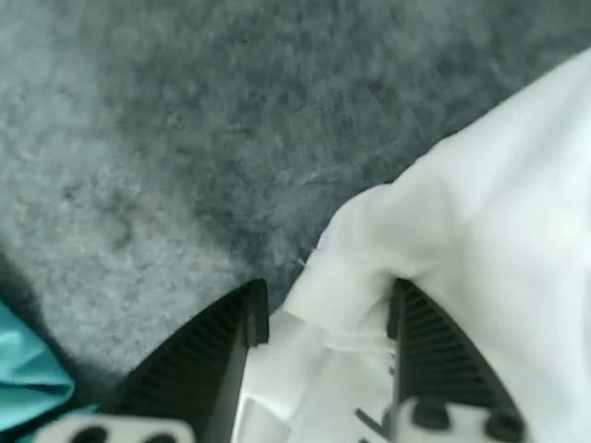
Query: How far off is point (249,286) from whoever took this picture in cm? Digits only.
Result: 13.3
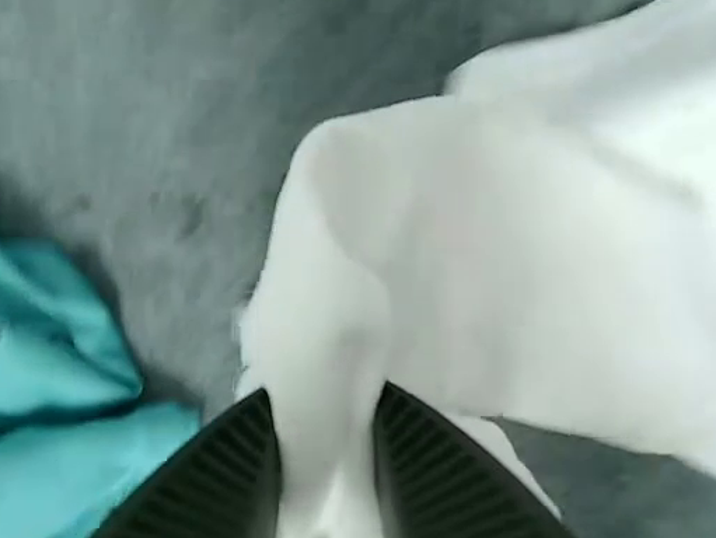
Query: How far off is point (527,507) from whoever took this picture in cm? Digits only.
Result: 9.0
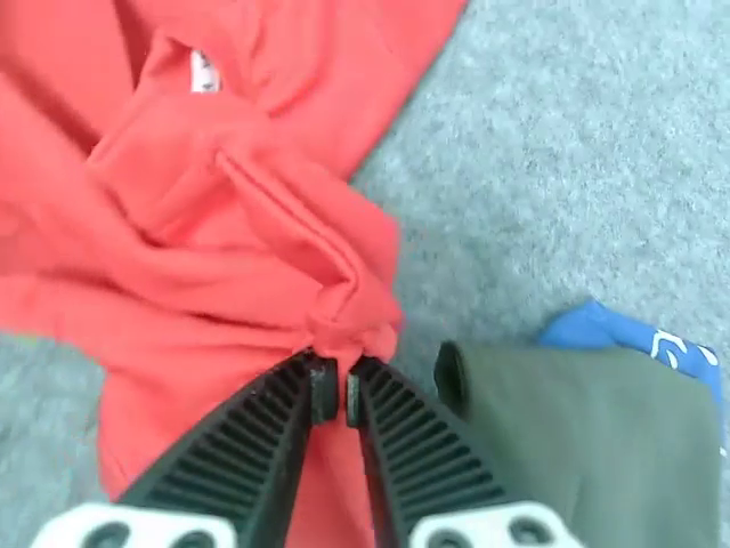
Query: How far off is point (66,30) from whoever took this picture in cm? Digits only.
Result: 18.0
